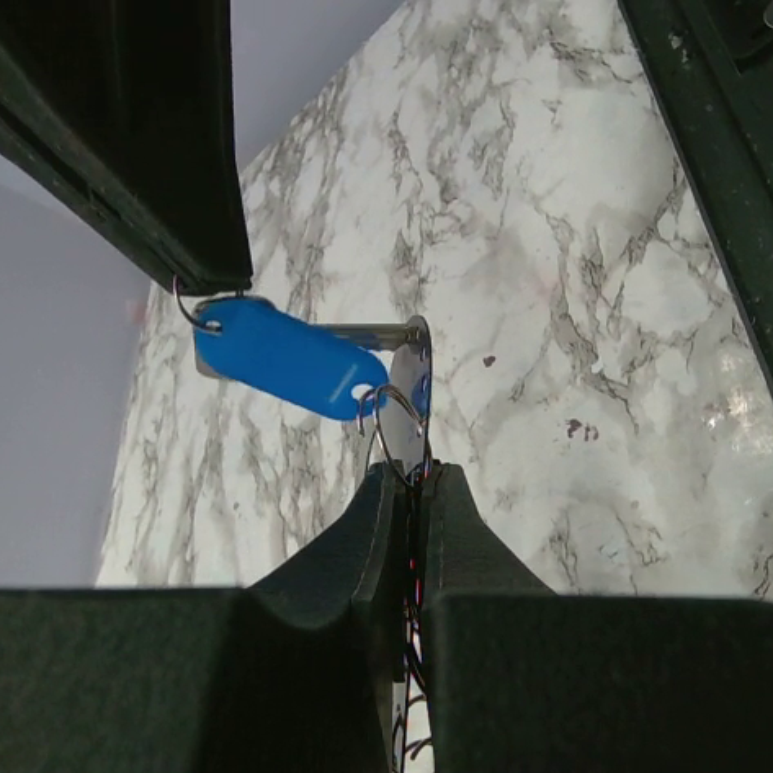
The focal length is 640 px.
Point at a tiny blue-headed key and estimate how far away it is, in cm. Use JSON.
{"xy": [254, 344], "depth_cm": 14.9}
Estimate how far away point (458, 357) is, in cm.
40.6
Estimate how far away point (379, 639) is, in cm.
7.7
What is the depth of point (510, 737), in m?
0.030
